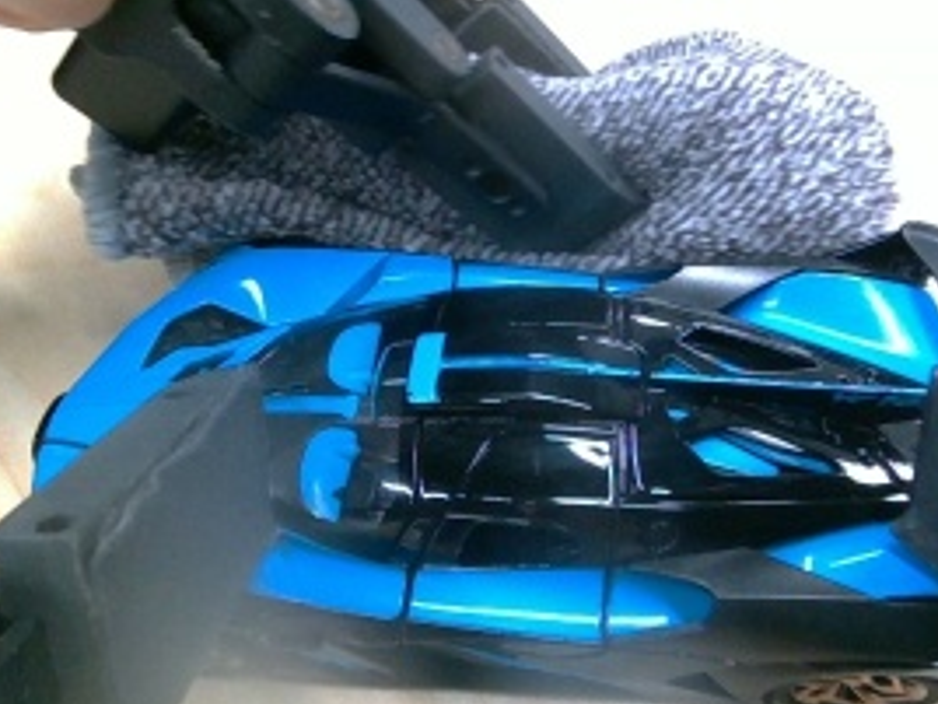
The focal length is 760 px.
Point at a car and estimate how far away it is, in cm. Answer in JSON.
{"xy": [589, 457], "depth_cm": 9.5}
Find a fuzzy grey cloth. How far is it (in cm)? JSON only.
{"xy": [750, 145], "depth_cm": 12.3}
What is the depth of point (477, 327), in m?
0.109
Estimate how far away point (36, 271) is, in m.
0.161
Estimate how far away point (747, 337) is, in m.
0.111
